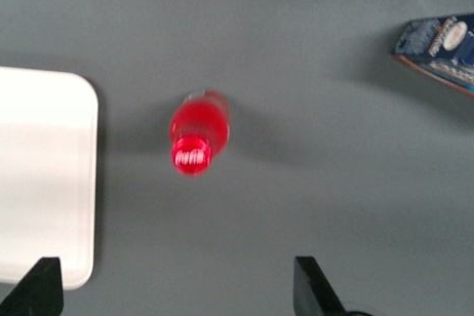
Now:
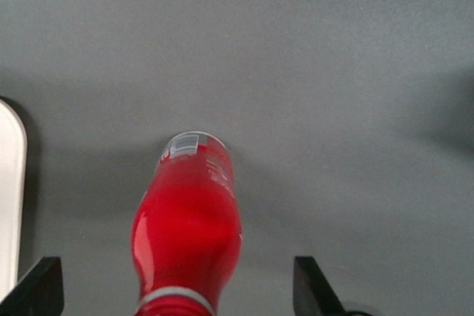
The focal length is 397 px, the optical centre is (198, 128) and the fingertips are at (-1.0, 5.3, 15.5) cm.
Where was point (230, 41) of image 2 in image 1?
[220, 28]
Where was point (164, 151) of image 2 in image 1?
[184, 101]
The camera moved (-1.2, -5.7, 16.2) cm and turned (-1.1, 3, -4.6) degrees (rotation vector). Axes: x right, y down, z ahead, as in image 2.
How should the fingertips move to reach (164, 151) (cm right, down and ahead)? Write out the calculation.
Same point in image 1: (184, 101)
Lens distortion: small
Without the rotation = (184, 101) rotated by (1.1, -3, 4.6) degrees = (166, 91)
Parallax in y = 91 - 151 = -60 px
Pixels from centre = 91 - 128 = -37 px
Depth = (focal length * move down - pixels from centre * move ahead) / parallax = (397 * (-5.7) - (-37) * 16.2) / (-60) = (-2262.9 - (-599.4)) / (-60) = -1663.5 / (-60) = 27.7 cm
Right of the camera = (x - centre x) * depth / focal length = (164 - 198) * 27.7 / 397 = -2.4 cm
Down from the camera = (y - centre y) * depth / focal length = (151 - 128) * 27.7 / 397 = 1.6 cm
From the fingertips = (right, down, depth) - fingertips = (-2.4, 1.6, 27.7) - (-1.0, 5.3, 15.5) = (-1.4, -3.7, 12.2) cm
Between the fingers? no
